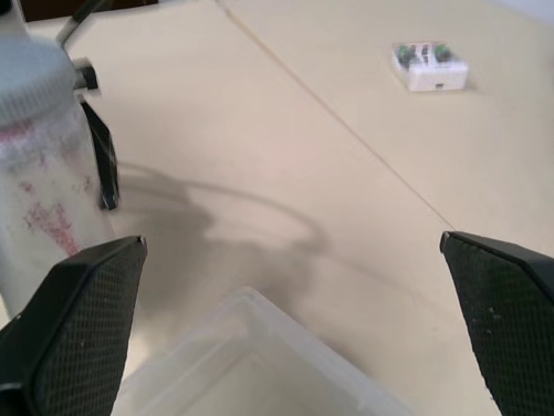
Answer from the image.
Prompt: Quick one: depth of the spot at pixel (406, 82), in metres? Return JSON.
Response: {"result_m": 0.472}

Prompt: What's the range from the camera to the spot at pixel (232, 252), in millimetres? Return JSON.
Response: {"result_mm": 299}

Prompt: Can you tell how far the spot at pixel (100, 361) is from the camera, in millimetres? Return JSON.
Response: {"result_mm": 71}

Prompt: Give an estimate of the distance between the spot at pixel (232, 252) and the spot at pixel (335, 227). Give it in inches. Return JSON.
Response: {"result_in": 3.0}

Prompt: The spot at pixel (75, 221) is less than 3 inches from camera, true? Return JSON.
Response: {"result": false}

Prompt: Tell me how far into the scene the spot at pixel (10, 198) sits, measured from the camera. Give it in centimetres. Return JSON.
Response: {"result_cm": 12.7}

